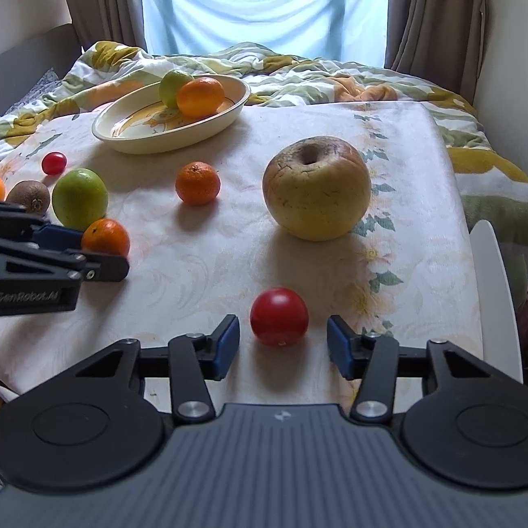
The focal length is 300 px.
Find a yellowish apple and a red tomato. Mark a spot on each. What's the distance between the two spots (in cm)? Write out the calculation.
Yellowish apple: at (316, 184), depth ≈ 16.5 cm
Red tomato: at (278, 314), depth ≈ 13.4 cm
Offset across the image ≈ 6.9 cm
Depth offset = 16.5 - 13.4 = 3.1 cm
Distance = √(offset across the image² + depth offset²) = √(6.9² + 3.1²) = 7.6 cm
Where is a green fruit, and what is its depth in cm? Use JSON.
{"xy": [79, 197], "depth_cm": 19.7}
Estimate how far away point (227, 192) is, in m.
0.24
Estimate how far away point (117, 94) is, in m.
0.81
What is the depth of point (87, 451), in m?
0.04
